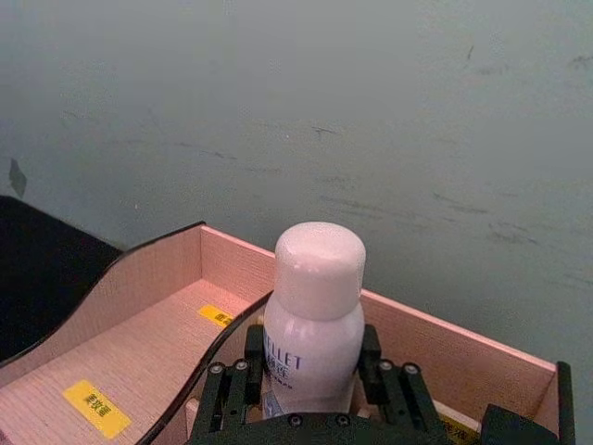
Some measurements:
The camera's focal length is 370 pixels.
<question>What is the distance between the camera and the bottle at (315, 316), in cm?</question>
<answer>Around 13.1 cm</answer>
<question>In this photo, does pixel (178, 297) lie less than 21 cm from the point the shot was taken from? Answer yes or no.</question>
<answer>No</answer>
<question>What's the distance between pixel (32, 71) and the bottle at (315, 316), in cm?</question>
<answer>Around 60.9 cm</answer>
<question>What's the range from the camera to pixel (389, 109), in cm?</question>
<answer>Around 28.1 cm</answer>
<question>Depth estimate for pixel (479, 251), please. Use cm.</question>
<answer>Around 28.1 cm</answer>
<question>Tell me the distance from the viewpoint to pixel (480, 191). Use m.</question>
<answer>Around 0.267 m</answer>
